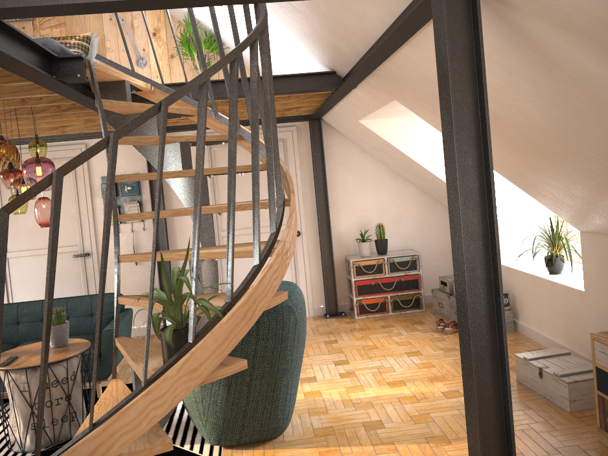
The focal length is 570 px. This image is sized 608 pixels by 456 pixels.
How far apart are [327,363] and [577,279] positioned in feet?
7.45

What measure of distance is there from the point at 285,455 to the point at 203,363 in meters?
1.44

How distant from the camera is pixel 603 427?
3.35m

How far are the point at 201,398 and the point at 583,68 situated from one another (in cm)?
282

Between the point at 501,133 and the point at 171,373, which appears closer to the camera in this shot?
the point at 171,373

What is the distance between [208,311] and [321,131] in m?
4.48

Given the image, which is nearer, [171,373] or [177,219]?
[171,373]

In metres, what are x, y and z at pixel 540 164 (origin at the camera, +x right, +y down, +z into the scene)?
(1.47, -0.40, 3.55)

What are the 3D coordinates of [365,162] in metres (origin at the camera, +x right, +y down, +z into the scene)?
(0.74, -0.79, 6.94)

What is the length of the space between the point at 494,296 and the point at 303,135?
4892 mm

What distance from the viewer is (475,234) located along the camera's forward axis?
2182 mm

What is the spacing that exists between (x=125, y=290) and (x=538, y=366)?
461cm

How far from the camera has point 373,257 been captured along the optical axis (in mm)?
6646

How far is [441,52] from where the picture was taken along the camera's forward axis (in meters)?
2.12

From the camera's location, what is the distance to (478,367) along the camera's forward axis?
7.30 feet

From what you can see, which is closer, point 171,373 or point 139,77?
point 171,373

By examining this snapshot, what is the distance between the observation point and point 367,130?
19.0 feet

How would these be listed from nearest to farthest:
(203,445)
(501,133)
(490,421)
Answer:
(490,421) < (501,133) < (203,445)

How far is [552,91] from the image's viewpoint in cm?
256

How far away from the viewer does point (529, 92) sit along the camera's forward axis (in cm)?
272

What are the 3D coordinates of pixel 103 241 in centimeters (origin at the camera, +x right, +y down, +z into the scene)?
(-80, 5, 229)

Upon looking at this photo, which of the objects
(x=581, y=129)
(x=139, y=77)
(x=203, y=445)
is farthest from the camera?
(x=139, y=77)

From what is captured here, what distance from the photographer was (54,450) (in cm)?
396
